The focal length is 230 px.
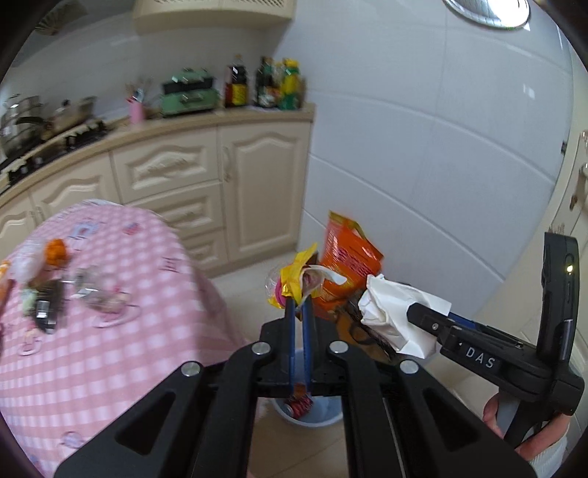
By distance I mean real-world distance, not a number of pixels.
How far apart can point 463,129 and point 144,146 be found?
963 millimetres

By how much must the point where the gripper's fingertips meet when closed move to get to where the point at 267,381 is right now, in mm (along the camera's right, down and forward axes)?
(-9, 10, -65)

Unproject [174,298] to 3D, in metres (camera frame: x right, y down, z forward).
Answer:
(-0.114, 0.049, 0.188)

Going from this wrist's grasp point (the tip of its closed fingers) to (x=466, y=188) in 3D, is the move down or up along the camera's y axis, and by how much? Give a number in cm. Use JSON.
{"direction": "up", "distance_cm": 18.7}

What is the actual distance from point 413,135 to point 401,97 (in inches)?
4.92

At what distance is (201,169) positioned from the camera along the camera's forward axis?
0.77 metres

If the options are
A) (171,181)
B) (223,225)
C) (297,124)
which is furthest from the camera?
(223,225)

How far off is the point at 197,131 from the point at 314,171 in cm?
54.3

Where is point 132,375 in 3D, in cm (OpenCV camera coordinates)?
(-12.9, 10.2, 12.1)

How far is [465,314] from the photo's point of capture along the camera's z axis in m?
0.54

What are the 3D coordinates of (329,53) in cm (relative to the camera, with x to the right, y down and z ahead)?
(13.3, -76.8, 65.6)

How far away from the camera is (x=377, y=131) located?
643mm

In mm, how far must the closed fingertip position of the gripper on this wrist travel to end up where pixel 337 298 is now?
798

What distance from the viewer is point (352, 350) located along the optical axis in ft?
0.25

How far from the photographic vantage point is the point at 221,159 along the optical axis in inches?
30.91

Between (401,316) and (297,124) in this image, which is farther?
(297,124)

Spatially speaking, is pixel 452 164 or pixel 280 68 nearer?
pixel 452 164

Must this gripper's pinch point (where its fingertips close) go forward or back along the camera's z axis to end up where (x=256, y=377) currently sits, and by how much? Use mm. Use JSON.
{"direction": "back", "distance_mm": 64}

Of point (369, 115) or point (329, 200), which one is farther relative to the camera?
point (329, 200)

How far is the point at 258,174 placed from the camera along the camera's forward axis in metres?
0.91

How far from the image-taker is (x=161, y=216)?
77.2 centimetres

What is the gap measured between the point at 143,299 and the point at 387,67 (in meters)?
0.82

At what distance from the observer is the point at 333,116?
78.0 cm

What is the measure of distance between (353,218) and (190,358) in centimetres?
81.7

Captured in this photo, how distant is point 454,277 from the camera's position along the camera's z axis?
0.56 meters

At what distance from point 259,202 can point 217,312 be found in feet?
2.45

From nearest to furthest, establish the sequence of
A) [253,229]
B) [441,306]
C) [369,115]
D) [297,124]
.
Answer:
[441,306] < [369,115] < [297,124] < [253,229]
